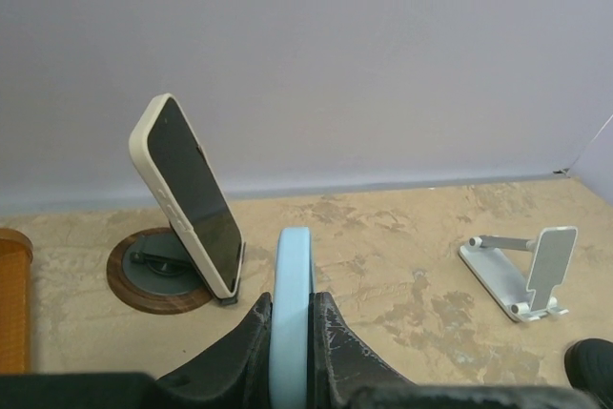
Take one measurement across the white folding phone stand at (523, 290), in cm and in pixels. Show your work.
Physical size ≈ 8.9 cm
Endpoints: (517, 238), (528, 321)
Size in pixels = √((528 - 517)² + (321 - 238)²) = 84 px
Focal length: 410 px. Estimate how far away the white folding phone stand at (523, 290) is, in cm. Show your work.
Distance from the camera = focal length × physical size / size in pixels = 410 × 8.9 / 84 = 43.4 cm
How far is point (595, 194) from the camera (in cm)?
77.7
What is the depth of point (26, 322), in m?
0.254
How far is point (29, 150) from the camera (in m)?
0.341
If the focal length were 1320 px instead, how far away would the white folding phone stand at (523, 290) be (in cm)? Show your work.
Distance from the camera = focal length × physical size / size in pixels = 1320 × 8.9 / 84 = 139.9 cm
